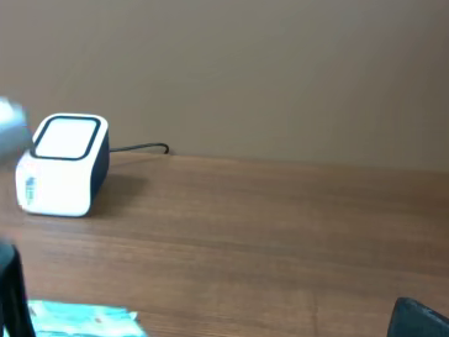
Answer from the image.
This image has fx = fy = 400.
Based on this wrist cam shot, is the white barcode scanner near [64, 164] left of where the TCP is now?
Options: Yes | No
Yes

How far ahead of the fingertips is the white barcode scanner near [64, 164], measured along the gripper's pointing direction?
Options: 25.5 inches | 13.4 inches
13.4 inches

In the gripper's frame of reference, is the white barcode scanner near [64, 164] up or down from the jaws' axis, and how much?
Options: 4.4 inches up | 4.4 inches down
4.4 inches down

